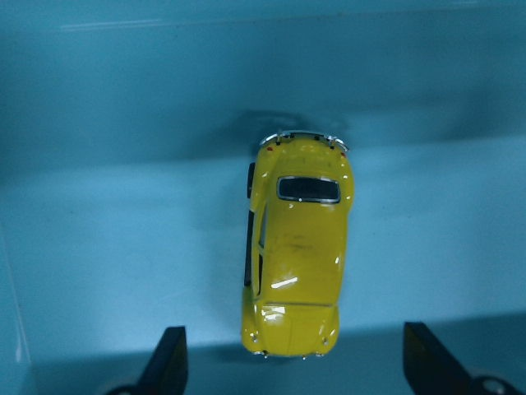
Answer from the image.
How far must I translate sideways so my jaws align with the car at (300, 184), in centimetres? Right: 0.2 cm
